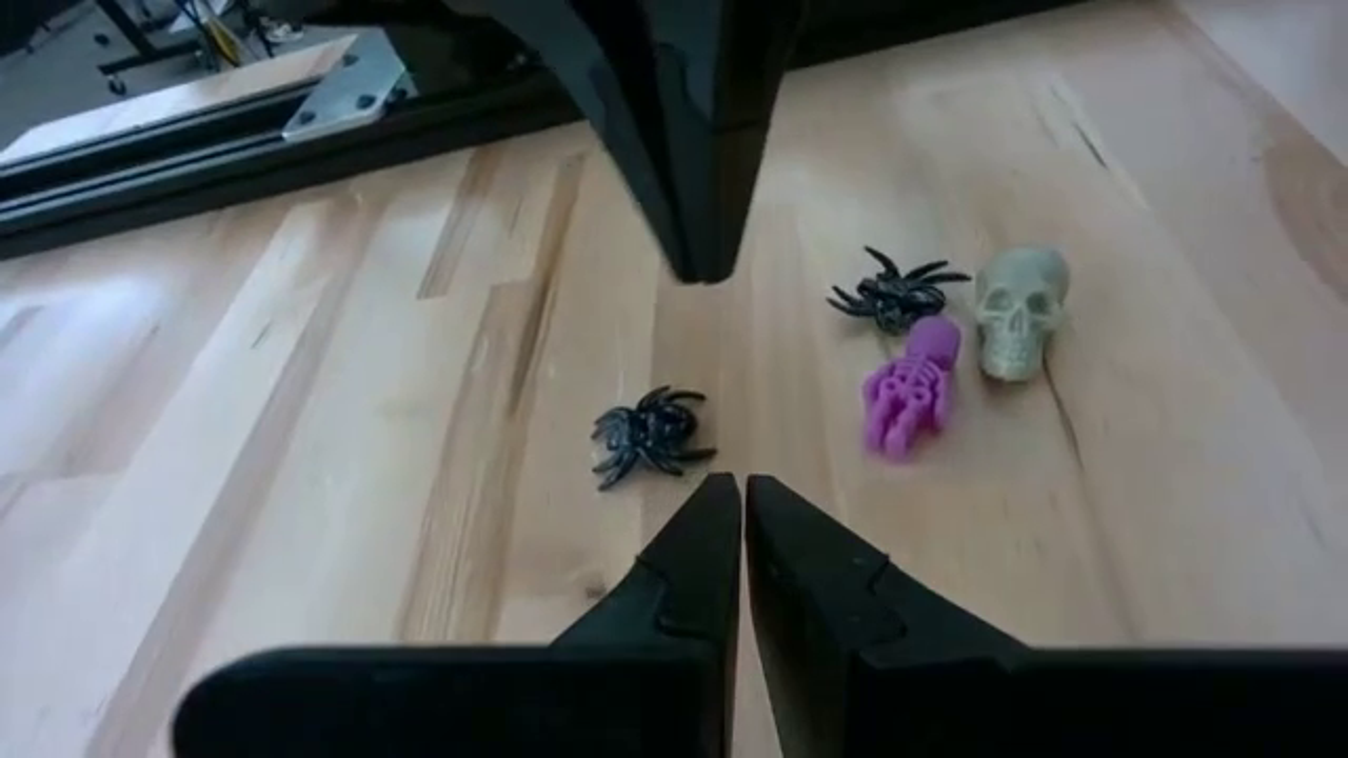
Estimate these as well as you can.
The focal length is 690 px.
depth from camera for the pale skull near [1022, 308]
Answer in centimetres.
~14.6 cm
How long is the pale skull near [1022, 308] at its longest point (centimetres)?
~3.0 cm
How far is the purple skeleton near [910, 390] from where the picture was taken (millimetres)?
~146 mm
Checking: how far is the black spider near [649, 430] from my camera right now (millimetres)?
~167 mm
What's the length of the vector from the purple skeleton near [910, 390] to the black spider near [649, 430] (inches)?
~2.4 in
